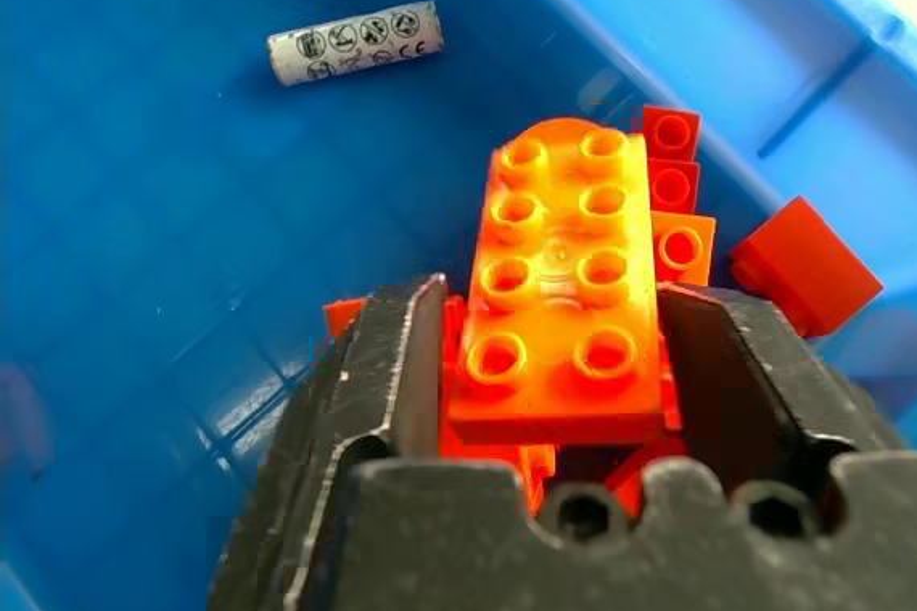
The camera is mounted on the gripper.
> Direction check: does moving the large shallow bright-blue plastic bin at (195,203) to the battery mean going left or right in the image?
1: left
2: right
2
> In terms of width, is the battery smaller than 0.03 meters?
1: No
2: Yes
2
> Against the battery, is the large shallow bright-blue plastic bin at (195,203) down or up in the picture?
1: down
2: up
1
